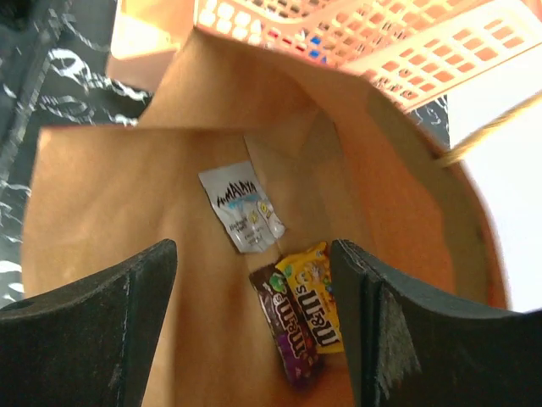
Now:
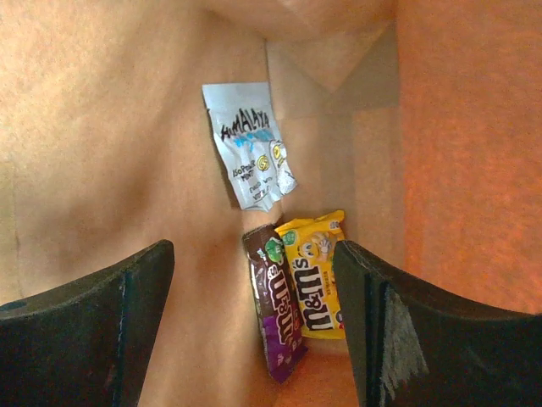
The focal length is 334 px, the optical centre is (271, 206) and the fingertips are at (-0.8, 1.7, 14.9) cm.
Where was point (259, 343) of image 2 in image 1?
[280, 362]
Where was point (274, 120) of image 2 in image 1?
[260, 186]
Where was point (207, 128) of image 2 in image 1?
[206, 201]
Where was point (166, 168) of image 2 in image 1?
[180, 234]
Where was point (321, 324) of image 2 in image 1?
[328, 338]
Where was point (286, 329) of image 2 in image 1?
[299, 345]
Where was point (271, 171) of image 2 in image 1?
[261, 222]
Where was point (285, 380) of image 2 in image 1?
[308, 392]
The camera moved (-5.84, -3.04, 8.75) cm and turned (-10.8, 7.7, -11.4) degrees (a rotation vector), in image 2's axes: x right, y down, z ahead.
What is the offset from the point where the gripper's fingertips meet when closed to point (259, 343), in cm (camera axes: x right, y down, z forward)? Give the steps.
Match in image 1: (280, 362)
Lens distortion: small
Without the rotation = (280, 362) rotated by (10.8, -7.7, 11.4) degrees = (213, 287)
Parallax in y = 287 - 343 = -56 px
Pixels from centre = 287 - 206 = 81 px
Depth = (focal length · move down - pixels from centre · move ahead) / parallax = (334 · (-3.04) - 81 · 8.75) / (-56) = (-1015.36 - 708.75) / (-56) = -1724.11 / (-56) = 30.8 cm
Right of the camera = (x - centre x) · depth / focal length = (259 - 271) · 30.8 / 334 = -1.1 cm
Down from the camera = (y - centre y) · depth / focal length = (343 - 206) · 30.8 / 334 = 12.6 cm
Offset = (right, down, depth) - fingertips = (-1.1, 12.6, 30.8) - (-0.8, 1.7, 14.9) = (-0.3, 10.9, 15.9) cm
Between the fingers? no
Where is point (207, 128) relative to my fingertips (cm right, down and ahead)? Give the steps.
Match in image 1: (206, 201)
Lens distortion: small
Without the rotation = (206, 201) rotated by (10.8, -7.7, 11.4) degrees = (165, 118)
Parallax in x = 165 - 207 = -42 px
Pixels from centre = 165 - 271 = -106 px
Depth = (focal length · move right - pixels from centre · move ahead) / parallax = (334 · (-5.84) - (-106) · 8.75) / (-42) = (-1950.56 - (-927.5)) / (-42) = -1023.06 / (-42) = 24.4 cm
Right of the camera = (x - centre x) · depth / focal length = (207 - 271) · 24.4 / 334 = -4.7 cm
Down from the camera = (y - centre y) · depth / focal length = (128 - 206) · 24.4 / 334 = -5.7 cm
Offset = (right, down, depth) - fingertips = (-4.7, -5.7, 24.4) - (-0.8, 1.7, 14.9) = (-3.9, -7.4, 9.5) cm
Between the fingers? no
